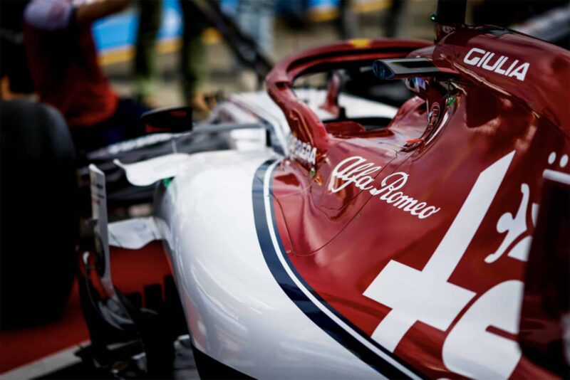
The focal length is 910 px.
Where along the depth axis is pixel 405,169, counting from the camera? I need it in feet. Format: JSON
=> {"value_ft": 8.4}
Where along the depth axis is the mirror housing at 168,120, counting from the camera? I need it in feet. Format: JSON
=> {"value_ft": 11.4}
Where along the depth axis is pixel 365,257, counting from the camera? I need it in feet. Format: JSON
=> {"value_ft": 8.2}
